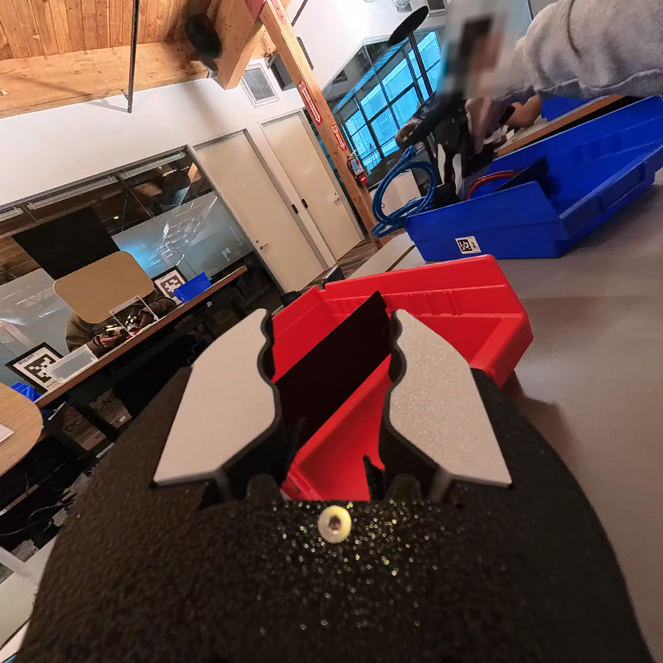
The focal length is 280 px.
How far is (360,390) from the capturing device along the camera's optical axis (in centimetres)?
32.4

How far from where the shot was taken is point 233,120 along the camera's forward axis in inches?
157.06

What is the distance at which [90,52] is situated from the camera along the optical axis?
9.625 ft

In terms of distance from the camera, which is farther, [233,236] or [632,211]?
[233,236]

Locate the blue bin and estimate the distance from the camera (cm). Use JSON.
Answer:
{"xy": [538, 222], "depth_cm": 33.1}

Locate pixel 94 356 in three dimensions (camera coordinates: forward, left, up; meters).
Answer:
(1.542, 1.314, -0.139)

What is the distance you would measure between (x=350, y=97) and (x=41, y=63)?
414.9cm

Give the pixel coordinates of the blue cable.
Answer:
[398,201]

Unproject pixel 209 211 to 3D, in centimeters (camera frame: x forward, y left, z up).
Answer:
(381.2, 167.7, 164.0)

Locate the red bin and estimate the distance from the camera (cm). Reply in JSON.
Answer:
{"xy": [466, 305], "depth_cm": 24.5}

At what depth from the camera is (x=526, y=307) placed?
30.0 centimetres

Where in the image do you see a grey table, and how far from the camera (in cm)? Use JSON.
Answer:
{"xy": [592, 394], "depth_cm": 19.2}

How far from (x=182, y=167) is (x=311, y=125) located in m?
2.495

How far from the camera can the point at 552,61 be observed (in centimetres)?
31.7

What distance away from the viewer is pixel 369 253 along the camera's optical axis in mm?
4288

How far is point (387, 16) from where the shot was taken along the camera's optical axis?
13.342ft

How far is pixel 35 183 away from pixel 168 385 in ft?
13.710

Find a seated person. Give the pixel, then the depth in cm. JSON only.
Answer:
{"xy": [82, 333], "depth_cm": 181.6}

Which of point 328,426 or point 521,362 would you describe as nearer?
point 521,362

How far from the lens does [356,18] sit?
3.743 m

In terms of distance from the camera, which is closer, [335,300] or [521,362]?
[521,362]

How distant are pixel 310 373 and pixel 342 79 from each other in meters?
5.958
